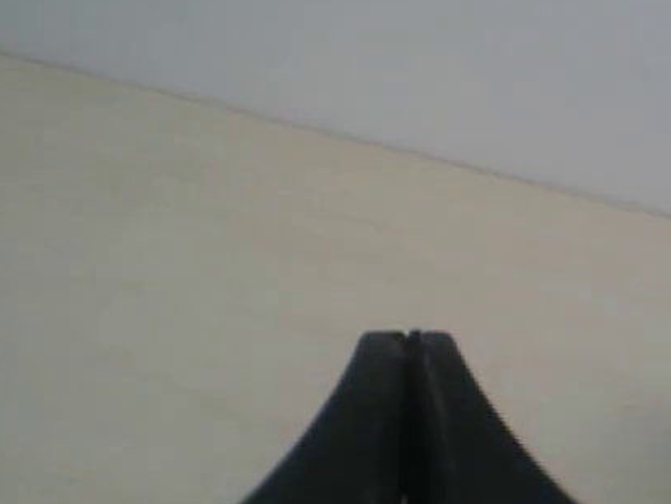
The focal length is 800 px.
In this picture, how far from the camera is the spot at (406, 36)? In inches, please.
22.5 inches.
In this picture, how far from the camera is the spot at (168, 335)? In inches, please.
19.1 inches.
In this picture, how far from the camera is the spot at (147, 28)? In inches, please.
24.1 inches.
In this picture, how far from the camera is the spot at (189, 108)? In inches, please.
25.7 inches.
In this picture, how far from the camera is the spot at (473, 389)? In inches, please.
3.9 inches.
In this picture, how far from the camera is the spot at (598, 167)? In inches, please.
24.5 inches.
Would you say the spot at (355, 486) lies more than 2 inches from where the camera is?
Yes
